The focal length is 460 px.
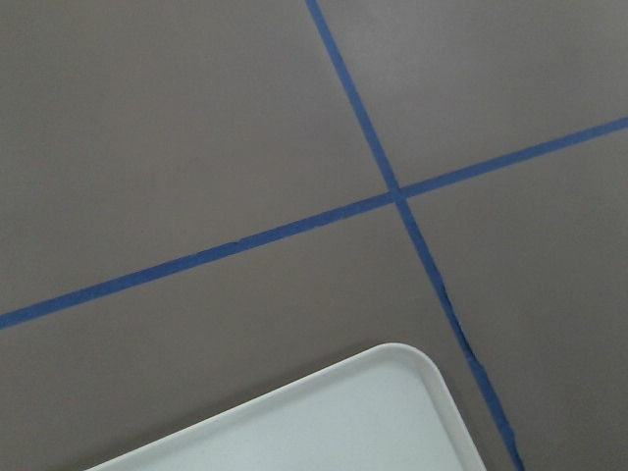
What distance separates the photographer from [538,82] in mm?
414

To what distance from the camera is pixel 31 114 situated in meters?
0.358

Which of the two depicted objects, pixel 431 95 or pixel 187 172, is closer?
pixel 187 172

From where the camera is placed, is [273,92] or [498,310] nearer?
[498,310]

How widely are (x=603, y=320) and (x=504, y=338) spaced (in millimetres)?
84

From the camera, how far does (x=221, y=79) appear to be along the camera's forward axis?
15.08 inches

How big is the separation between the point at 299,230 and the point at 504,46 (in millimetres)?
264

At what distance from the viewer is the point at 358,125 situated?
383mm

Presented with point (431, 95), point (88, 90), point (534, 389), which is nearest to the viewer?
point (534, 389)

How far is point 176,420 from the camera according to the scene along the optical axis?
304 mm

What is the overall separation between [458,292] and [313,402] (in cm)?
13.6

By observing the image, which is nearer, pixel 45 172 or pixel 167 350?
pixel 167 350

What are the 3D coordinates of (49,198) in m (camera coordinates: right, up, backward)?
(-0.198, 0.030, -0.340)

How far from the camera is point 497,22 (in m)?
0.430

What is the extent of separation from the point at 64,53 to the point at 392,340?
0.352 meters

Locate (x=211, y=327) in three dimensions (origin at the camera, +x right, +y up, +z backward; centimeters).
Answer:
(-7.3, -6.3, -32.4)

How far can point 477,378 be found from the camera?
1.085 feet

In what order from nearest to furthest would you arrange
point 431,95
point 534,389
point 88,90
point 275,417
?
point 275,417, point 534,389, point 88,90, point 431,95

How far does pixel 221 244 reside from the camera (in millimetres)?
342

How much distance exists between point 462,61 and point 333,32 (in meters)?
0.120

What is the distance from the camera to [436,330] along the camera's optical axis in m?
0.338

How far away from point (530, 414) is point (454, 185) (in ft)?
0.593

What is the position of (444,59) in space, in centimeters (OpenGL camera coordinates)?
(11.7, 16.1, -41.1)
